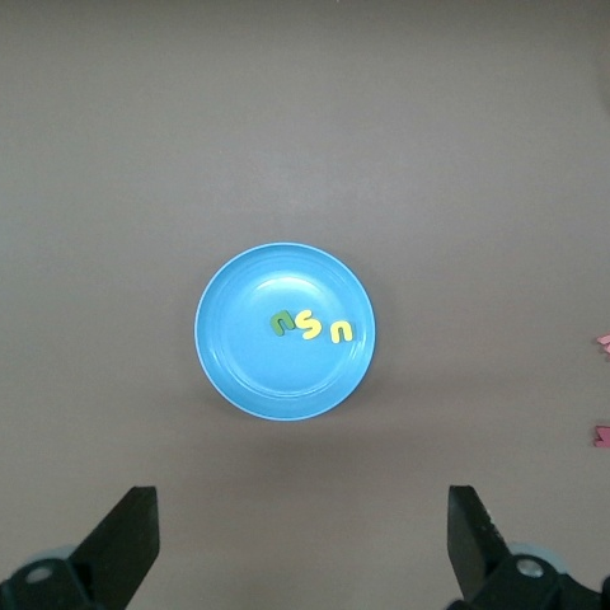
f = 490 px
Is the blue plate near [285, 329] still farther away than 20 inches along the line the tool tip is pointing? no
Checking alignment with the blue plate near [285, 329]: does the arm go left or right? left
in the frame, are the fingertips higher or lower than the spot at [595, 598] higher
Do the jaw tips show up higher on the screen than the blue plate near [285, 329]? no
